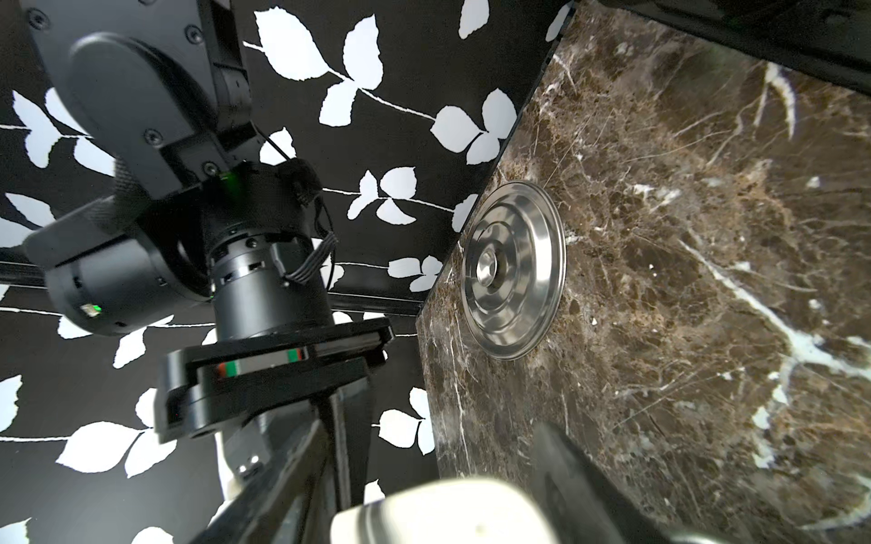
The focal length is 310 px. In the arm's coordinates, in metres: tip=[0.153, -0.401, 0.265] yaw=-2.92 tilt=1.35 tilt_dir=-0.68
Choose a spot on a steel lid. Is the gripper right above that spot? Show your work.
Steel lid: at (512, 280)
Where the gripper would land: (840, 418)
Gap right in the image ~ -0.249 m
Gap up in the image ~ 0.162 m
Image right, in the arm's axes = (cos(yaw), sin(yaw)) = (cos(-2.92), sin(-2.92)) = (-0.976, -0.220)
Image up, in the arm's axes = (-sin(yaw), cos(yaw)) = (0.220, -0.976)
Move = gap right * image right + gap up * image up = -0.249 * (-0.976, -0.220) + 0.162 * (0.220, -0.976) = (0.279, -0.103) m
New position = tip + move = (0.153, -0.401) + (0.279, -0.103) = (0.432, -0.504) m
Length of the move = sqrt(0.279**2 + (-0.103)**2) = 0.297 m
Lined up (within 0.02 m)? 0.297 >= 0.02, so no
